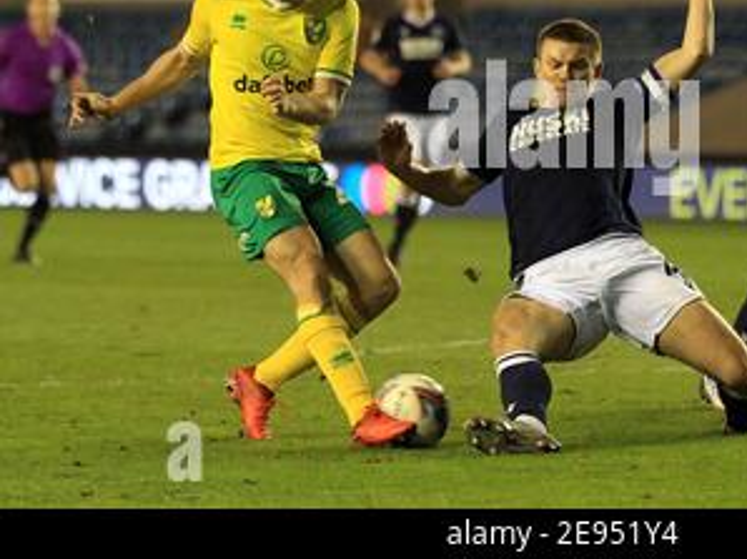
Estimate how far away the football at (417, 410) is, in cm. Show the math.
Opposite edges: (414, 373), (414, 447)
Actual span ~ 28.7 cm
Apparent span = 447 - 373 = 74 px
Focal length ~ 2910 px
Distance = focal length * actual span / apparent span = 2910 * 28.7 / 74 = 1128.6 cm
